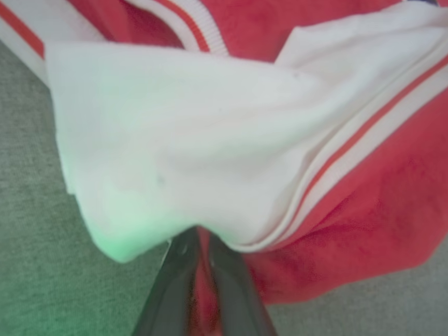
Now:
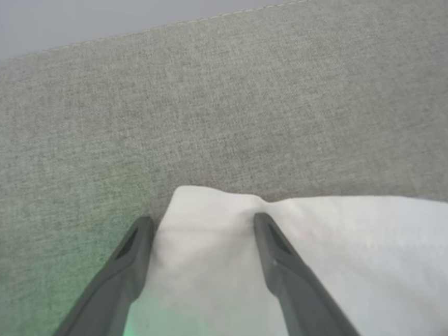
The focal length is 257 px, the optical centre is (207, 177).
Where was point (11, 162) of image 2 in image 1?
out of view
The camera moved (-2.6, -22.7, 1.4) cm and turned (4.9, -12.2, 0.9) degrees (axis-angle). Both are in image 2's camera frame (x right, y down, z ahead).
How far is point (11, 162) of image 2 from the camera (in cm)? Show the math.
In image 1: out of view, so can't triangulate
Depth ≈ 11.1 cm
